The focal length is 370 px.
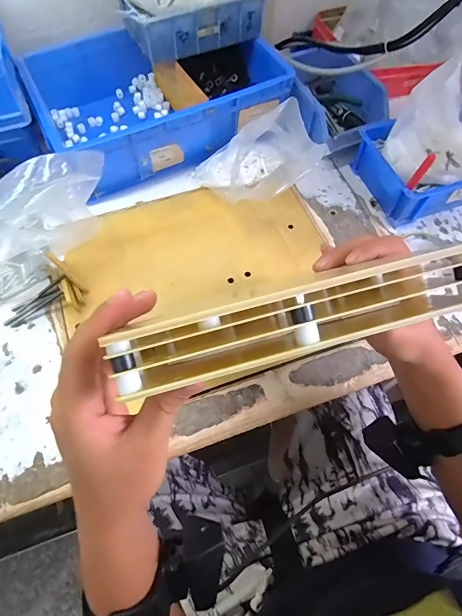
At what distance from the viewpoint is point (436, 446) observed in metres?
0.34

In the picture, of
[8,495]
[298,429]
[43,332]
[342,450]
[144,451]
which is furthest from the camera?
[298,429]

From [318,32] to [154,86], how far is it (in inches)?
12.34

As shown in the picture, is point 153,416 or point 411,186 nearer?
point 153,416

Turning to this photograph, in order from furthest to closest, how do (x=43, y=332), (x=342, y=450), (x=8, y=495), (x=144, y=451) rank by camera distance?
(x=342, y=450), (x=43, y=332), (x=8, y=495), (x=144, y=451)

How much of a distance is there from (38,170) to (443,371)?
1.432ft

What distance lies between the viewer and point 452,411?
0.33m

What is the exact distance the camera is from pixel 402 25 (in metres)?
0.63

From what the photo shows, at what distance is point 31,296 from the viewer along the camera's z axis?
18.95 inches

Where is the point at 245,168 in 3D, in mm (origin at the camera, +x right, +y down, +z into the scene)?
(22, -213, 575)

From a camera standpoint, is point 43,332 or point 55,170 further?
point 43,332

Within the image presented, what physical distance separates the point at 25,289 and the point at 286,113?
0.41 metres

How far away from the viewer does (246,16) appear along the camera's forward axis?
55.7 centimetres

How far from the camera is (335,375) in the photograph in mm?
440

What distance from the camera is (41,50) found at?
583 millimetres

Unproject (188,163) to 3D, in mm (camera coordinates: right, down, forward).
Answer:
(-67, -227, 590)

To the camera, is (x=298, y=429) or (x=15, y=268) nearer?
(x=15, y=268)

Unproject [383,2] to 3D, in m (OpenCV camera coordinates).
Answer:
(0.249, -0.497, 0.627)

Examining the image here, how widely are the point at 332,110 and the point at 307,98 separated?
0.333 feet

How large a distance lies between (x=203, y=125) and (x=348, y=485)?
543mm

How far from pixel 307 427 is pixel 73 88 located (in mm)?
680

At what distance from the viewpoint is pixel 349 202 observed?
566 mm

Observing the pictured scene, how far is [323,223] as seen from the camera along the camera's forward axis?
1.797 feet
